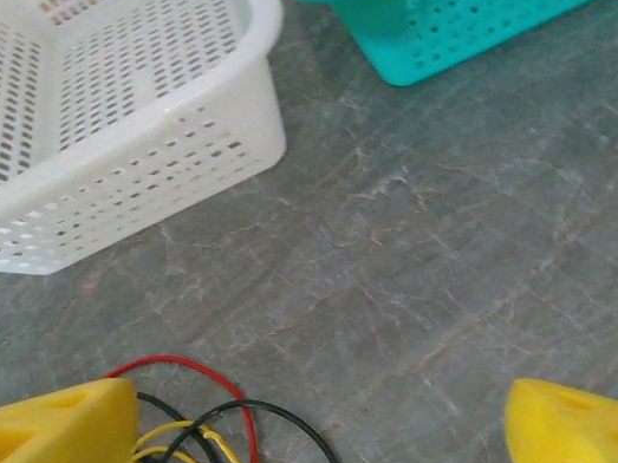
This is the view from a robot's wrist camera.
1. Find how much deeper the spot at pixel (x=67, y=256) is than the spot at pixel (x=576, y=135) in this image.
The depth gap between the spot at pixel (x=576, y=135) and the farther spot at pixel (x=67, y=256) is 6.6 cm.
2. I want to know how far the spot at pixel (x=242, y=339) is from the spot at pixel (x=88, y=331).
The Euclidean distance from the spot at pixel (x=242, y=339) to the spot at pixel (x=88, y=331) measures 11.1 cm.
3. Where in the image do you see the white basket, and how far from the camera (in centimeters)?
(x=115, y=184), 23.8 cm
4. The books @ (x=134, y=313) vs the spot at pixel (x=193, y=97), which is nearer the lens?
I'd need a view that shows the books, and this one doesn't.
